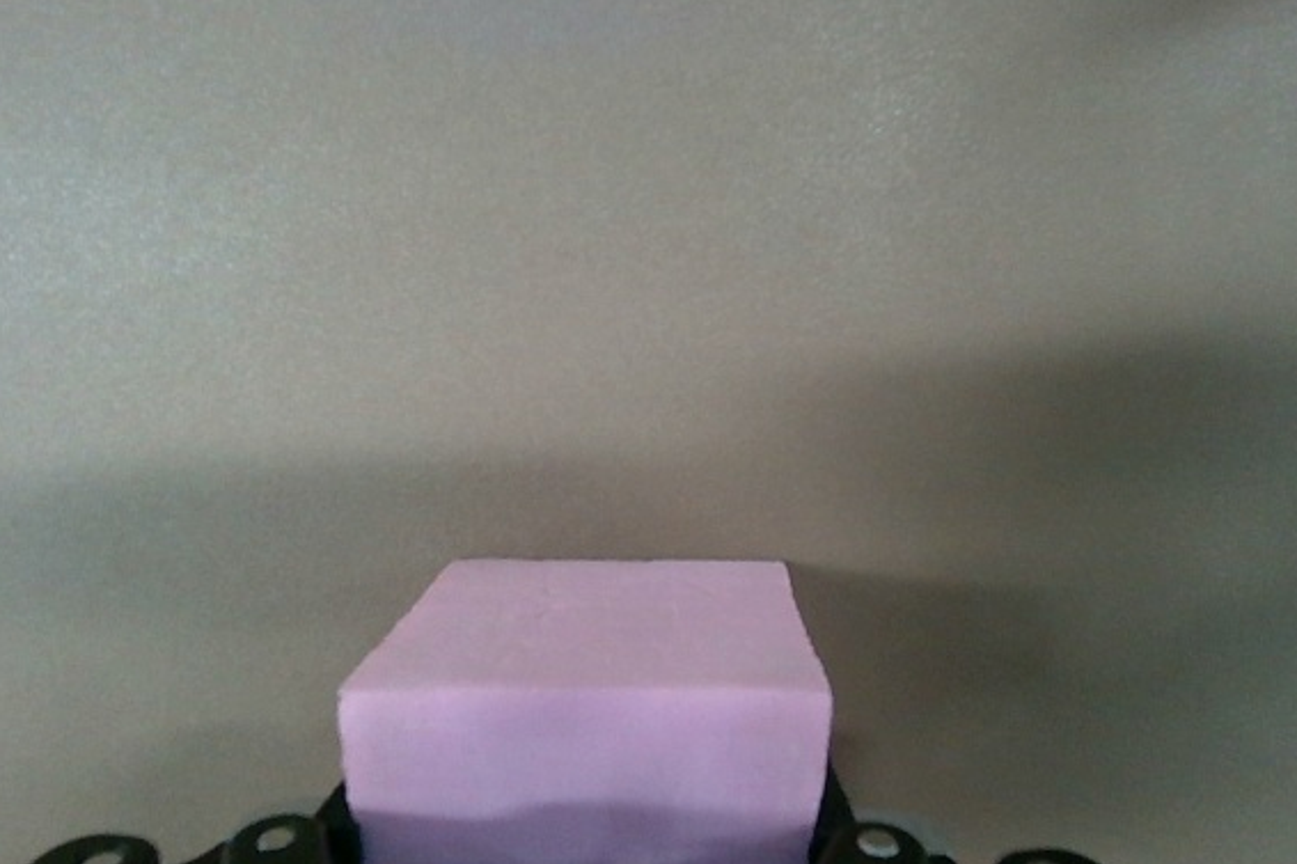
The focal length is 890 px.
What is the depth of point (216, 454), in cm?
16.4
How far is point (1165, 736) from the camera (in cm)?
17.0
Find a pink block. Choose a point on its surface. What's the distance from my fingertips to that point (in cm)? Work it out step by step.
Where the fingertips would meet: pixel (604, 781), depth ≈ 16.4 cm
Pink block: pixel (585, 743), depth ≈ 11.8 cm
Ahead = object depth - fingertip depth = 11.8 - 16.4 = -4.6 cm
Right of the fingertips ≈ 0.0 cm
Down from the fingertips ≈ -2.2 cm
Total distance = √(ahead² + right² + down²) = √((-4.6)² + 0.0² + (-2.2)²) = 5.1 cm
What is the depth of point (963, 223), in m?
0.16
